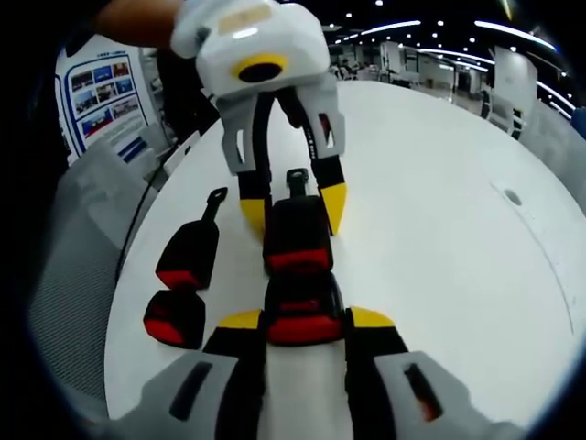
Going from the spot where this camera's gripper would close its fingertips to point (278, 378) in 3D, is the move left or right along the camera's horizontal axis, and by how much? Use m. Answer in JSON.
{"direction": "left", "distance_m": 0.018}

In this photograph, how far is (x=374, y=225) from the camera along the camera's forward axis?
17.7 centimetres

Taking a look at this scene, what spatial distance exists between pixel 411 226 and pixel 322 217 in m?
0.092

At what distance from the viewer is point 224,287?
0.153 m

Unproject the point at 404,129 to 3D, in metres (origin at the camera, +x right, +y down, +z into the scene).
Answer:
(0.230, -0.208, 0.343)

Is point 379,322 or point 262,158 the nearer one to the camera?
point 379,322

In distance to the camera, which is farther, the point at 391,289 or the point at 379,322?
the point at 391,289

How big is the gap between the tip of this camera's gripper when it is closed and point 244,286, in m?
0.058

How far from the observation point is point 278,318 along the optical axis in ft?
0.339

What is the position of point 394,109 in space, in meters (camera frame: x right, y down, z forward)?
(0.293, -0.357, 0.471)

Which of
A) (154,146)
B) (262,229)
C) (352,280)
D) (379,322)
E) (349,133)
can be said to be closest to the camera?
(379,322)

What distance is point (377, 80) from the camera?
400.9 centimetres

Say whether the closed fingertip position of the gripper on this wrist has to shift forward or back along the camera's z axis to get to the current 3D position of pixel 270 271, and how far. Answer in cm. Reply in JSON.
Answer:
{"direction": "forward", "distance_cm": 3.4}

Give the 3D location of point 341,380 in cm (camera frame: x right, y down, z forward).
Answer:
(2.6, 10.0, 9.1)

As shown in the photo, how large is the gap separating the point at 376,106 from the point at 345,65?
5.559 m

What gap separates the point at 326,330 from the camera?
3.95 inches

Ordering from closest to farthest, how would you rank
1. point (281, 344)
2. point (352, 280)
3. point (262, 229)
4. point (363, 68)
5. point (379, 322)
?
1. point (379, 322)
2. point (281, 344)
3. point (352, 280)
4. point (262, 229)
5. point (363, 68)

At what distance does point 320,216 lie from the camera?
6.09 inches

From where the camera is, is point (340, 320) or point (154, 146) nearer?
point (340, 320)

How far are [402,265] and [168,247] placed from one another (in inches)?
8.28

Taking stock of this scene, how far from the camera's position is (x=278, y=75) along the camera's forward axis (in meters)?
0.075

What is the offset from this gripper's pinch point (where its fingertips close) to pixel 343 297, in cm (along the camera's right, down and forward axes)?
(2.9, -0.8, 0.8)

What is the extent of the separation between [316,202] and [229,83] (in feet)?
0.393

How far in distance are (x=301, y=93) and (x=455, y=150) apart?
0.343 m

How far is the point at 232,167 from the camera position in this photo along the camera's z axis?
0.143m

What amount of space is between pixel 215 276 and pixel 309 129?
150mm

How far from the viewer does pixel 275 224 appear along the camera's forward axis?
0.510 ft
